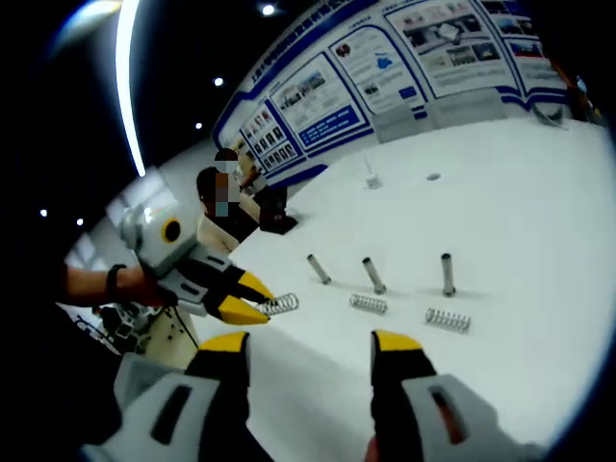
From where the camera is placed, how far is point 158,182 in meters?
3.44

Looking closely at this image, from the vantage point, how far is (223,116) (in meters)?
3.30

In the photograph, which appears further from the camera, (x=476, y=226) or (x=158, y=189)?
(x=158, y=189)

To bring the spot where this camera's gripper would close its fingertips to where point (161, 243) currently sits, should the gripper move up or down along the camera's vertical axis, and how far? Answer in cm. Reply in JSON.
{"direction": "up", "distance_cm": 5.6}

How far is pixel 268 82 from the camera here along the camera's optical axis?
2229 millimetres

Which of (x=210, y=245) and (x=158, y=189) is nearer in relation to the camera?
(x=210, y=245)

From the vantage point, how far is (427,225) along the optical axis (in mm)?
301

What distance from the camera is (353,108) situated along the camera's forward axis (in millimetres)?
1932

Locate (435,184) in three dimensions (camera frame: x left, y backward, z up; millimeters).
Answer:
(-281, -385, 123)

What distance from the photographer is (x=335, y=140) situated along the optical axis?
2.41 m

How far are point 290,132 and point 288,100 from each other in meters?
0.52

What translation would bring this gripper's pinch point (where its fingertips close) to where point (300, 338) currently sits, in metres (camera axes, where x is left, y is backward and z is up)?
(0.019, -0.134, -0.078)

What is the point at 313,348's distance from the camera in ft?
0.77

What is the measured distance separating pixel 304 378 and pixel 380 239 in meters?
0.26

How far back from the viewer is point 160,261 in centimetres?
16.7

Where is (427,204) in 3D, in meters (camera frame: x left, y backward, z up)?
(-0.229, -0.348, 0.067)

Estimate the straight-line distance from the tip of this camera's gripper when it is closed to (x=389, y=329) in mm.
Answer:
122

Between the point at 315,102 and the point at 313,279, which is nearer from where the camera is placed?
the point at 313,279

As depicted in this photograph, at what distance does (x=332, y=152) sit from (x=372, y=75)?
1.24 metres

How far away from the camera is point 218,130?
3.72 m

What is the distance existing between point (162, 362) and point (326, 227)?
108.65 inches

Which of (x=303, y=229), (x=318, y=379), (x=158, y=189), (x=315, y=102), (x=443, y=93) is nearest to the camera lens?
(x=318, y=379)

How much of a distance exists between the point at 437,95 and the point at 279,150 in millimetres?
2530

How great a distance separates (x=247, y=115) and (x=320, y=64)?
1753mm

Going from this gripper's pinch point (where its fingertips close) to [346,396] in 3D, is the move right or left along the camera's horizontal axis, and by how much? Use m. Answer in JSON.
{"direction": "right", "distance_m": 0.031}

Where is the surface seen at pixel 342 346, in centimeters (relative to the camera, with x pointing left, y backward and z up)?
(-3.7, -21.7, -12.9)

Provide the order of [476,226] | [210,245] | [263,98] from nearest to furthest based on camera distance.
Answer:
[476,226] < [210,245] < [263,98]
